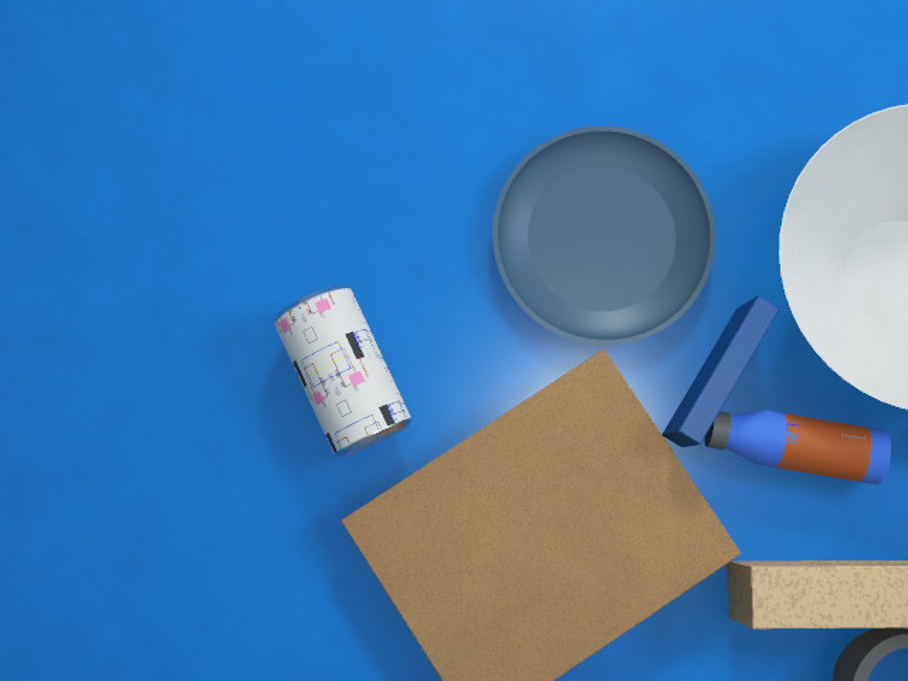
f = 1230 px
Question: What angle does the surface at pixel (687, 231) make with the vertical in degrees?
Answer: ~66°

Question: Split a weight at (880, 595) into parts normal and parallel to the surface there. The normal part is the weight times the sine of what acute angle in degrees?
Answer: ~90°

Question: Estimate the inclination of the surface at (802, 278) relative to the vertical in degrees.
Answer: ~44°

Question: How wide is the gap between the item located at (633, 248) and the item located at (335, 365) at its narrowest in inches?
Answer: ~4.5 in

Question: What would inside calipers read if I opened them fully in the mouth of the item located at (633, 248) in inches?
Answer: ~6.8 in

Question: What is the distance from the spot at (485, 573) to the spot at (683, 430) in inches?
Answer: ~7.3 in

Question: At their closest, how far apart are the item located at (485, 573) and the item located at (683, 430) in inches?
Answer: ~0.2 in

